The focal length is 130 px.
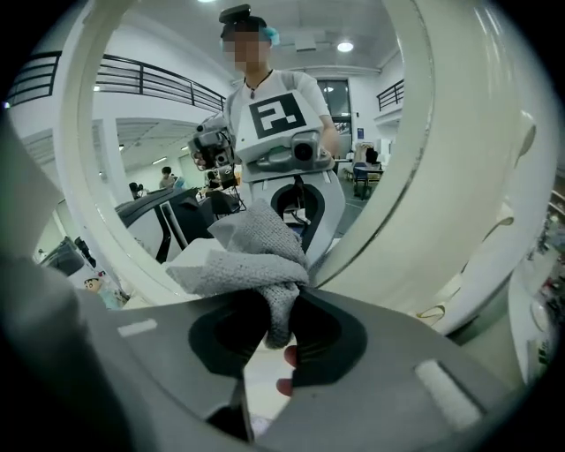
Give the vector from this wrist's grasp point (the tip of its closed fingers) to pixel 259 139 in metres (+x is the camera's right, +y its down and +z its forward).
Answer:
(-0.015, -0.134, 0.010)

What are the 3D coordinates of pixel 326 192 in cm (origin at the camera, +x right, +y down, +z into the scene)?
(4.1, -2.9, 12.1)

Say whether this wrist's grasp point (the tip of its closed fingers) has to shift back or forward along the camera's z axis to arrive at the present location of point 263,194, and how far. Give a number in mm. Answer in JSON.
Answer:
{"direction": "forward", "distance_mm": 29}

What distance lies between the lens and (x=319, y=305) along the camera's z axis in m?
0.068

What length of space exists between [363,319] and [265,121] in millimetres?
172

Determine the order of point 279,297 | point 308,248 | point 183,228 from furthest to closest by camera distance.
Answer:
point 183,228
point 308,248
point 279,297

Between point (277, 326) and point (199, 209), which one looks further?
point (199, 209)

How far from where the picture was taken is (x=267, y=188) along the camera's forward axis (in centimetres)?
13.6

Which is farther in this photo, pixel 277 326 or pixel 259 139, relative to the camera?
pixel 259 139

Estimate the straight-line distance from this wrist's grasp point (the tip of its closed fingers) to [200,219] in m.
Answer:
1.061

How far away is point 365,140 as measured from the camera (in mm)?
4741

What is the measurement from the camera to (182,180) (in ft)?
3.325

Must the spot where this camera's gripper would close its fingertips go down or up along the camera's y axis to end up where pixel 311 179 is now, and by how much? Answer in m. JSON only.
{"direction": "up", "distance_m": 0.095}

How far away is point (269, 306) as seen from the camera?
0.270ft

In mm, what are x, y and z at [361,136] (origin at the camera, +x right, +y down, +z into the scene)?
(3428, -3736, 4722)

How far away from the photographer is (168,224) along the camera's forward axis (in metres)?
0.670

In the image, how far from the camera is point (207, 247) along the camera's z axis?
2.037ft

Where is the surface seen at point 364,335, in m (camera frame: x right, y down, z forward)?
(0.034, 0.047, 0.041)

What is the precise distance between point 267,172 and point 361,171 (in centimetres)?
392.3

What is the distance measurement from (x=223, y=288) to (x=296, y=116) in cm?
15.3

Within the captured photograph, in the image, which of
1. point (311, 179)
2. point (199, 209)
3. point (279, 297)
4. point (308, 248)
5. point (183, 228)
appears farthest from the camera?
point (199, 209)

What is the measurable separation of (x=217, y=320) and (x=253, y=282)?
3.0 centimetres

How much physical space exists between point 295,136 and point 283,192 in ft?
0.177

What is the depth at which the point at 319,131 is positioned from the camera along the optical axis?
0.358 feet

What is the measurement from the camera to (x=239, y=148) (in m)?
0.121

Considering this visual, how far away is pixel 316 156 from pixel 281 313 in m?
0.135

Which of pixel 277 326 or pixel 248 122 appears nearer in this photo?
pixel 277 326
